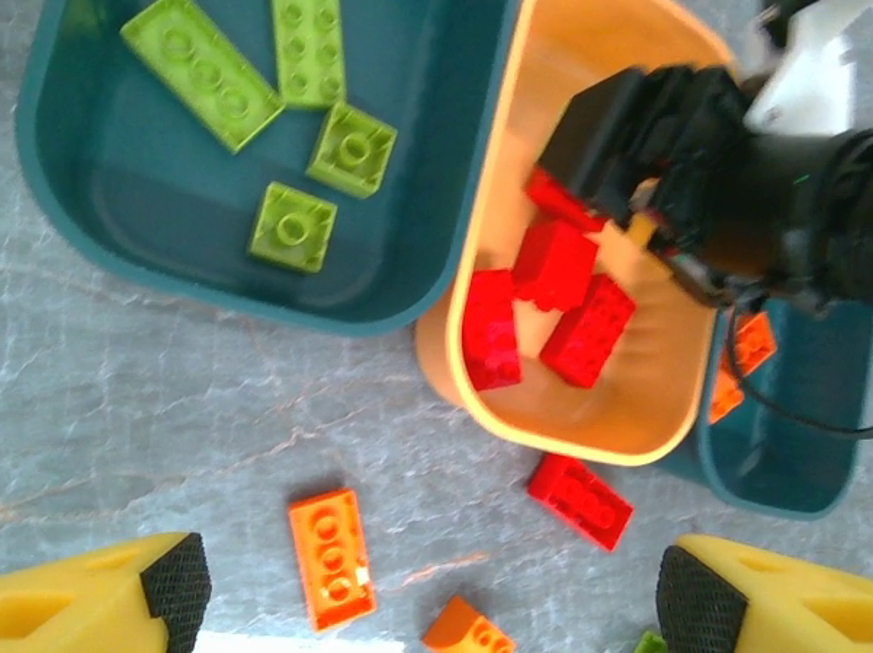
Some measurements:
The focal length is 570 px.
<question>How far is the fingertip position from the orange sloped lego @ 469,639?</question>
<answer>0.233 m.</answer>
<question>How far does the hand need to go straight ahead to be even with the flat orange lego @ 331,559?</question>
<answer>0.139 m.</answer>
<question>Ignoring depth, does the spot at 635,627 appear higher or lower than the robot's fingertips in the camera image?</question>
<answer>Lower.</answer>
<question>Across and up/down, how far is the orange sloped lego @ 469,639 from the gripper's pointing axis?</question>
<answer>Right 0.020 m; down 0.192 m.</answer>
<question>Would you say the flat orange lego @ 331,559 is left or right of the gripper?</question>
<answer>Left.</answer>
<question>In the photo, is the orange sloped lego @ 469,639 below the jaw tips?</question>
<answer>Yes.</answer>
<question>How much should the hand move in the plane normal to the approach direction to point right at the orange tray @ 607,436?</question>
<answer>Right 0.099 m; down 0.112 m.</answer>
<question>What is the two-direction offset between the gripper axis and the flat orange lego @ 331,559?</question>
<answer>Left 0.050 m; down 0.145 m.</answer>
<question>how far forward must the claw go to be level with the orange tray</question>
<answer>0.201 m.</answer>
